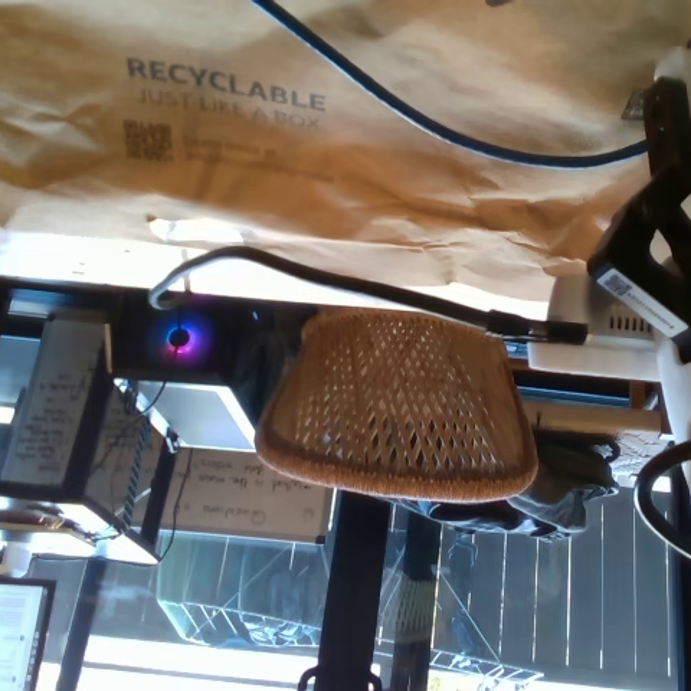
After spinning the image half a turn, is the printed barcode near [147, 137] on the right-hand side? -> yes
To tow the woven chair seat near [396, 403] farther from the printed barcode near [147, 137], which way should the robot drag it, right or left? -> right
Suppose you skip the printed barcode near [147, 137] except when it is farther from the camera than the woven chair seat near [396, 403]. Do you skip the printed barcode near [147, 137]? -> yes
